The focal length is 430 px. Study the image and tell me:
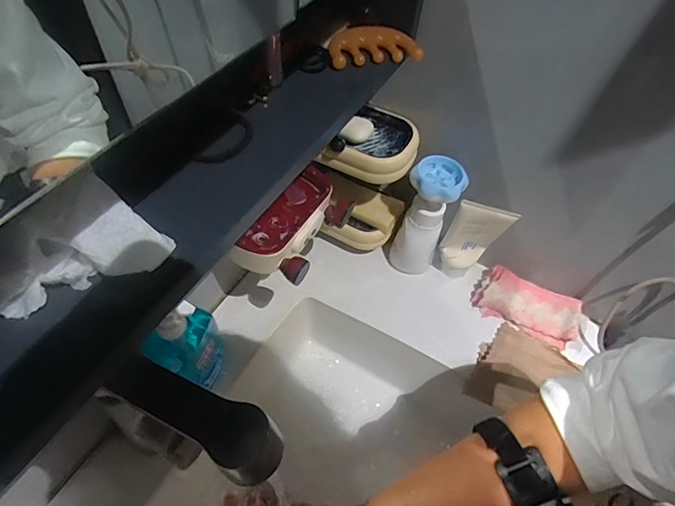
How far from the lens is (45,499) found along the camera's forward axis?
1.530 feet

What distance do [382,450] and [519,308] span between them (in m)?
0.288

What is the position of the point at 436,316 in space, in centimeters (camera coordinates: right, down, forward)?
(14.9, 9.6, 64.7)

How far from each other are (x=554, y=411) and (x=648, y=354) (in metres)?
0.082

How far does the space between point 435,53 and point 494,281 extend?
1.086ft

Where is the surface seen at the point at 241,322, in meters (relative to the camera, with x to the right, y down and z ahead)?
(-0.135, 0.099, 0.610)

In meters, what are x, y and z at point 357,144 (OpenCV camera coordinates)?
(0.025, -0.137, 0.546)

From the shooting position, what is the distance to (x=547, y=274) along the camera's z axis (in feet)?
2.107

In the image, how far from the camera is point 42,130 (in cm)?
46.4

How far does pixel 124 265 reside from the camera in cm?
26.4

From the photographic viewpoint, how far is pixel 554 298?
64.9cm

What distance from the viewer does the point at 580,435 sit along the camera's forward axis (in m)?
0.331

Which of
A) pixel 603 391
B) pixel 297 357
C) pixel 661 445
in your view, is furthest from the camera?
pixel 297 357

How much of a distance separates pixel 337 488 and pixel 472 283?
1.174 feet

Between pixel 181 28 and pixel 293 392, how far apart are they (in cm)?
58.9

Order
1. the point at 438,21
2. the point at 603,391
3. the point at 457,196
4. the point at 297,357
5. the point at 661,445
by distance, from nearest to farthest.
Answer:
the point at 661,445, the point at 603,391, the point at 438,21, the point at 457,196, the point at 297,357

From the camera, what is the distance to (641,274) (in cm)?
57.7

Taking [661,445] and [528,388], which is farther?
[528,388]

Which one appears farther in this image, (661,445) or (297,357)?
(297,357)

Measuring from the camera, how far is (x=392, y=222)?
63.0 centimetres

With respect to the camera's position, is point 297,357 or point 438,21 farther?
point 297,357

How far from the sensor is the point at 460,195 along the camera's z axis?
0.553m

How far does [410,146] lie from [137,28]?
1.728 ft
